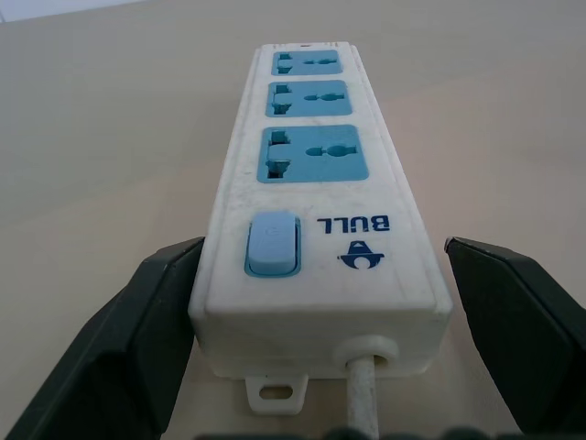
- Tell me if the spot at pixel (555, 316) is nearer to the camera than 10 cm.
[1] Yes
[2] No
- 1
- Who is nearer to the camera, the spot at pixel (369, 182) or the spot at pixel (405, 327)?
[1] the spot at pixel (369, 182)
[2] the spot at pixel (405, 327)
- 2
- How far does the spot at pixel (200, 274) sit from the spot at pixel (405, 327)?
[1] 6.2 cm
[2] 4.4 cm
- 2
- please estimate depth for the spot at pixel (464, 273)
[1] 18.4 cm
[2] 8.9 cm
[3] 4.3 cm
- 2
